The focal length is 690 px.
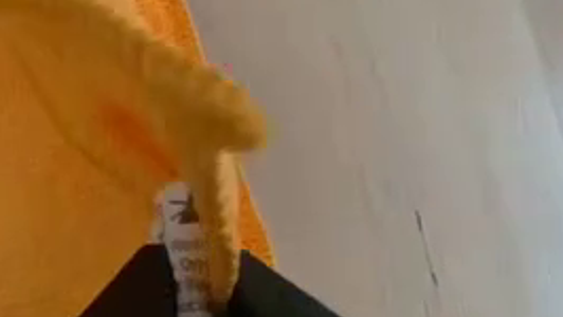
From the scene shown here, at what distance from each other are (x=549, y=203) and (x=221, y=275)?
0.619 feet

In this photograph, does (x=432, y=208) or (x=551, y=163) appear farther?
(x=551, y=163)

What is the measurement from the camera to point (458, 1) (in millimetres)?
260

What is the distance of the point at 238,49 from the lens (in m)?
0.200

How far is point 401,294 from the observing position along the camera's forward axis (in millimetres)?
205

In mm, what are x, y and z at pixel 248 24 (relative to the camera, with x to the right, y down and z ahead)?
(-10, -40, 205)

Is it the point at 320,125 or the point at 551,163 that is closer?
the point at 320,125

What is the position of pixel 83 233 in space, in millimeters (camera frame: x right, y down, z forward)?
(-44, 17, 147)

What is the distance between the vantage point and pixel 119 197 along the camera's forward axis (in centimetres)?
15.2

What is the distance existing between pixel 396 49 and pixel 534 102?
0.199 feet

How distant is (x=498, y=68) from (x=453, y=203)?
6.0 centimetres

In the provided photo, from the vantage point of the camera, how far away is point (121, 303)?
0.076m

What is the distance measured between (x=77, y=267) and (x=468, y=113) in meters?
0.149

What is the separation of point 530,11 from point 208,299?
0.228 metres

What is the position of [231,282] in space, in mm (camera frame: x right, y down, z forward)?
(-7, 16, 87)

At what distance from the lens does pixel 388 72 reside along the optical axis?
23.0 cm

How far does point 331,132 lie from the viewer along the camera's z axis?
210 millimetres

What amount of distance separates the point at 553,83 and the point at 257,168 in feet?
0.445

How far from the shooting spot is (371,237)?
0.676 ft

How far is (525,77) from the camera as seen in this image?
267mm
